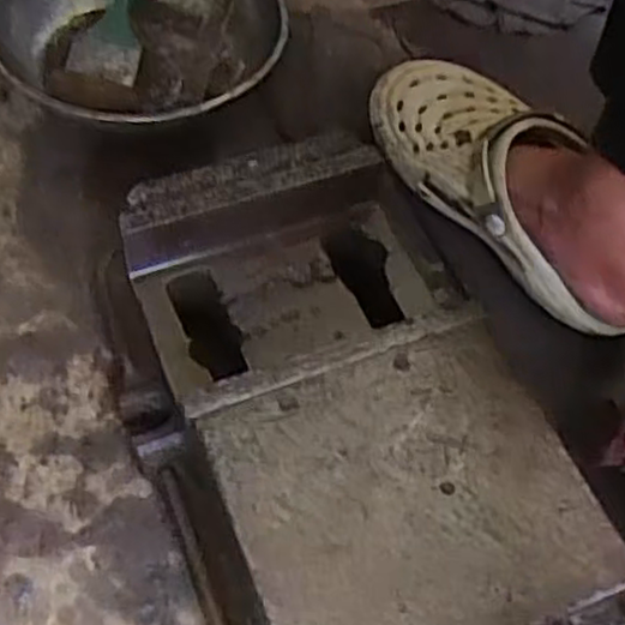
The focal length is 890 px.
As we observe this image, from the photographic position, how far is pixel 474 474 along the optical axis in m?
0.466

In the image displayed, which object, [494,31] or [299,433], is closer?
[299,433]

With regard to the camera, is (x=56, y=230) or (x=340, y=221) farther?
(x=56, y=230)

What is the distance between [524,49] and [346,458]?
1.817 ft

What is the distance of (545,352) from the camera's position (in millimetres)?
655

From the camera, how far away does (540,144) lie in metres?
0.646

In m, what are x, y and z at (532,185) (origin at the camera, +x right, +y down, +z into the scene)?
(0.150, -0.087, 0.610)

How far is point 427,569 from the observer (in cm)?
43.6

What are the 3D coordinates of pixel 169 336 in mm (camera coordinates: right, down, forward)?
(-88, 15, 549)

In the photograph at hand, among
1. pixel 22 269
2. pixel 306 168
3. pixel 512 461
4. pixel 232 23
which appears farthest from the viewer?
pixel 232 23

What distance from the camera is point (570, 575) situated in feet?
1.437

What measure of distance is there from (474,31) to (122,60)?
13.53 inches

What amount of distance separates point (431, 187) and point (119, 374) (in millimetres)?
274

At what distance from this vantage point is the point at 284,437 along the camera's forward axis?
1.548 feet

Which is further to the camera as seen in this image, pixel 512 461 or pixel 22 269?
pixel 22 269

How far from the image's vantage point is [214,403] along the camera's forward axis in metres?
0.478

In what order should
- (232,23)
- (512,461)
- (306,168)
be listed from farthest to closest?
(232,23)
(306,168)
(512,461)

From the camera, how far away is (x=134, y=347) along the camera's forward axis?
1.993ft

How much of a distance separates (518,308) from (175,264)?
0.260 m

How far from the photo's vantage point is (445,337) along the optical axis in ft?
1.684

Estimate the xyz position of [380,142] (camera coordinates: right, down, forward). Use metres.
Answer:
(0.055, -0.137, 0.714)

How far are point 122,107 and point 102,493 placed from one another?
0.358 meters

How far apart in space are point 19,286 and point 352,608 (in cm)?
37.5
